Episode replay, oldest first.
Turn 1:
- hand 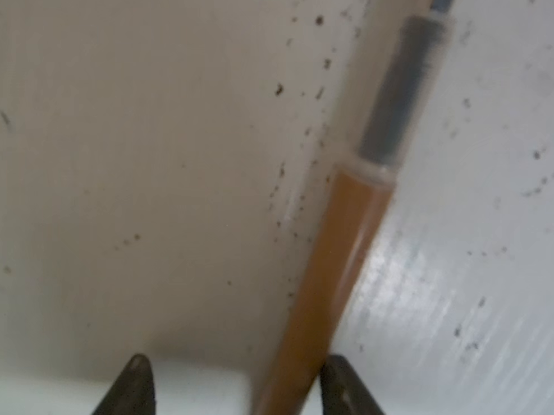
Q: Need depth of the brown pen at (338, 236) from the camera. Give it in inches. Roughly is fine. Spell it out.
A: three inches
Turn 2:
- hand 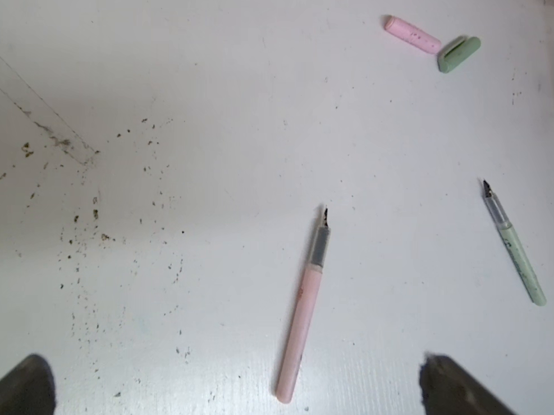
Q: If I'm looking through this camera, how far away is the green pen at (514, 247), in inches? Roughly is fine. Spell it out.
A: fifteen inches
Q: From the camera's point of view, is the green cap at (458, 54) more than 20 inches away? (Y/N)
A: N
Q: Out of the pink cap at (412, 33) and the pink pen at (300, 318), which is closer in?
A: the pink pen
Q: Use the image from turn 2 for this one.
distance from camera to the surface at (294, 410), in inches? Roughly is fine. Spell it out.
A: ten inches
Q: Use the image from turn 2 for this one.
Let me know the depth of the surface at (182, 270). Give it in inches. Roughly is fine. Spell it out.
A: nine inches
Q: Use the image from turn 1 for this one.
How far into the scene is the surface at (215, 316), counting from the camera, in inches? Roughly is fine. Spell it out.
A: four inches
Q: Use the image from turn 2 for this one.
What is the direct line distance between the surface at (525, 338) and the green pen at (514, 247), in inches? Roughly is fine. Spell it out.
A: three inches
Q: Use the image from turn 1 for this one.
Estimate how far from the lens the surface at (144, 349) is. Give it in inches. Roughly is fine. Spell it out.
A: four inches
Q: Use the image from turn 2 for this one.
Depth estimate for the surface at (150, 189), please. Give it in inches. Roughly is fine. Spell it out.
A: nine inches
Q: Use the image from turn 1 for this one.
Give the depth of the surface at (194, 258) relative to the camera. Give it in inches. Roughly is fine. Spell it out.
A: four inches
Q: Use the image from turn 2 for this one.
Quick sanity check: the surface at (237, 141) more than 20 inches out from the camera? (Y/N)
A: N
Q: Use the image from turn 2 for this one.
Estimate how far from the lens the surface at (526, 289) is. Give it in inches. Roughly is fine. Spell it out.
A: sixteen inches
